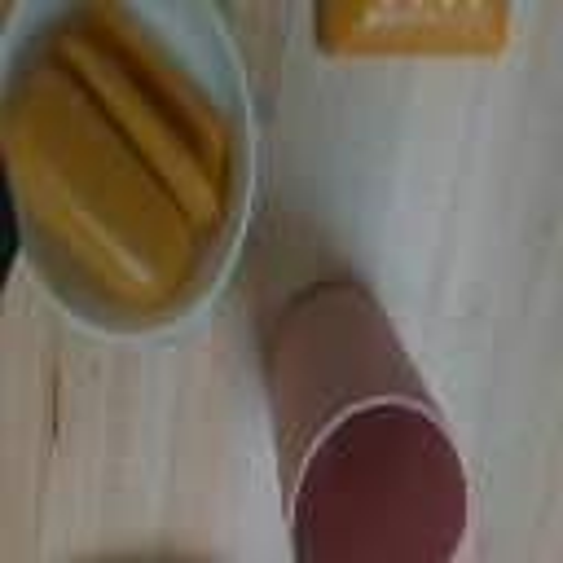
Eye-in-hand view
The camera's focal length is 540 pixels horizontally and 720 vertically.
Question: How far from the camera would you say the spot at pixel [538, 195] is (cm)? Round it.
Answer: 30

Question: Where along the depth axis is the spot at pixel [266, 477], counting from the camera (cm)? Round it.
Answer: 32

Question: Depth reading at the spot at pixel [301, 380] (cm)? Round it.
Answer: 25

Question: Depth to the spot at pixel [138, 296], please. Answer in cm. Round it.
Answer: 26

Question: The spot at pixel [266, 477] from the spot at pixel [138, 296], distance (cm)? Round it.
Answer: 12

